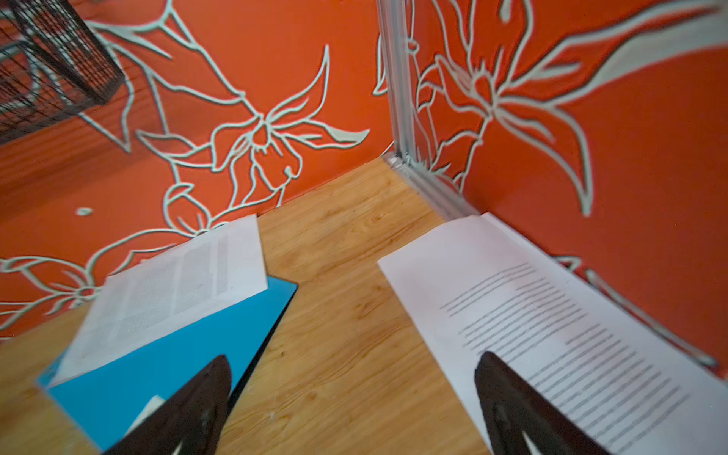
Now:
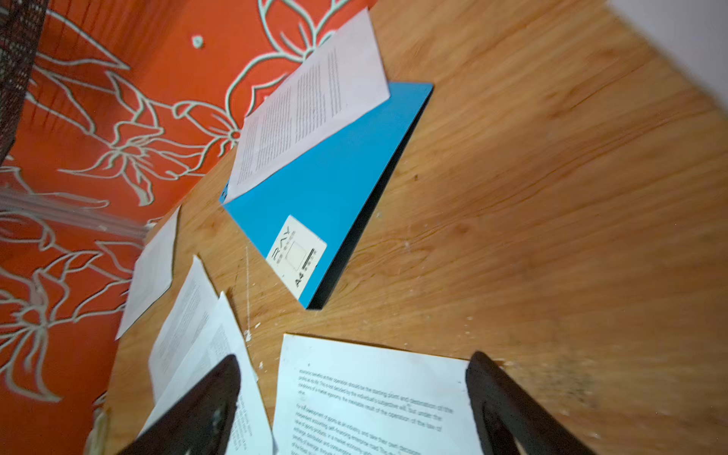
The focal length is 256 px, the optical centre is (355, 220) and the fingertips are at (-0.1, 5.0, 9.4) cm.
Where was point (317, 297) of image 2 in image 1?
out of view
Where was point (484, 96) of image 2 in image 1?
[326, 299]
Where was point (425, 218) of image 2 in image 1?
[287, 389]
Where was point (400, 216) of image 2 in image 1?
[268, 388]
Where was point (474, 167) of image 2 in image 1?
[320, 347]
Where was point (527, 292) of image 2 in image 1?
[348, 441]
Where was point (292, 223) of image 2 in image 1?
[157, 404]
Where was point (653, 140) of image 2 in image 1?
[396, 337]
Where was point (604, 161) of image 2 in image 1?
[379, 348]
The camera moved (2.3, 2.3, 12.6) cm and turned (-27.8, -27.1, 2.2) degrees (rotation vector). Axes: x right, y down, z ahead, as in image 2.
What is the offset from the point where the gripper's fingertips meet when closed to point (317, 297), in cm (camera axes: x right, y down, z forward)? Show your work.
Match in image 1: out of view, so can't triangulate
Depth by eye: about 25.9 cm
Right of the camera: about -3.8 cm
Down from the camera: about 7.3 cm
From the fingertips = (right, down, depth) - fingertips = (-3.8, 7.3, 25.9) - (-0.1, 5.0, 9.4) = (-3.7, 2.3, 16.5) cm
Between the fingers? no
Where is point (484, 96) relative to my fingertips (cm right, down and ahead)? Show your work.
Match in image 1: (326, 299)
Lens distortion: small, but non-square pixels can throw off triangulation
Depth by eye: about 21.2 cm
Right of the camera: about 10.7 cm
Down from the camera: about -9.7 cm
From the fingertips = (right, down, depth) - fingertips = (10.7, -9.7, 21.2) - (-0.1, 5.0, 9.4) = (10.8, -14.7, 11.8) cm
Between the fingers? no
